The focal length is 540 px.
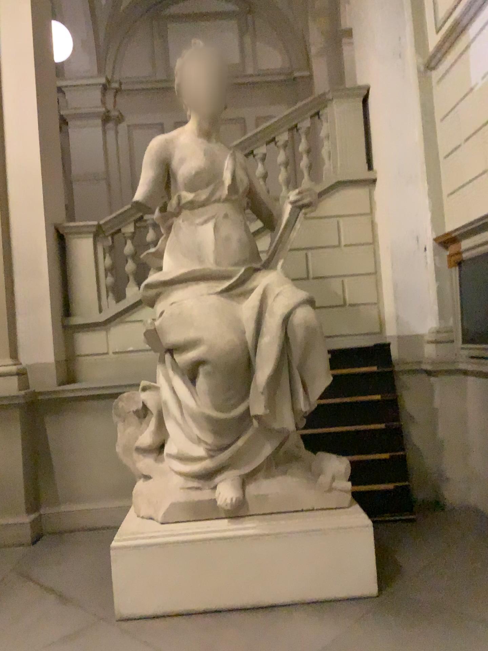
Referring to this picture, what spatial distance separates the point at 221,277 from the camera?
11.5 feet

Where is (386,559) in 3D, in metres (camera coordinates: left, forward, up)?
(-1.00, 3.78, -1.68)

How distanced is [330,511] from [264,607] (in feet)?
2.26

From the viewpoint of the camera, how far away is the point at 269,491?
344 cm

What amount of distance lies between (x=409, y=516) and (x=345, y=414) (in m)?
0.98

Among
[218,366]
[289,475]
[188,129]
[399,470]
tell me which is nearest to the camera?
[218,366]

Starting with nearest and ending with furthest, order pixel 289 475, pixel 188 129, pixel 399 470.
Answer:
pixel 289 475
pixel 188 129
pixel 399 470

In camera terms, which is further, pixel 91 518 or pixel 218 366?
pixel 91 518

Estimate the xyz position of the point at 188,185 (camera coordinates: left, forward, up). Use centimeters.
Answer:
(37, 368, 90)

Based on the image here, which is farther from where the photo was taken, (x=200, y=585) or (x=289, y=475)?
(x=289, y=475)

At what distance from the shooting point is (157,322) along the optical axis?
3.40m

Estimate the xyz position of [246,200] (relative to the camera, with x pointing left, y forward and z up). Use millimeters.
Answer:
(-27, 4078, 884)

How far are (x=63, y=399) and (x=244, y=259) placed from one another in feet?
7.64

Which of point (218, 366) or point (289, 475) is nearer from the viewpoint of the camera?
point (218, 366)

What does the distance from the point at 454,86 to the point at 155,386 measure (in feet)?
11.2

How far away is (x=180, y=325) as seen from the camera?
3.30m

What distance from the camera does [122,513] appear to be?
484cm

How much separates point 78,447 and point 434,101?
440 cm

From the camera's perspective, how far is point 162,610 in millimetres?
3244

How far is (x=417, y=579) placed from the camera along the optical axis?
3.45 metres

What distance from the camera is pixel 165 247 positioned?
3689mm

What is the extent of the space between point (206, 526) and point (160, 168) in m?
2.35

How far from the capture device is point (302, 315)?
3215 mm
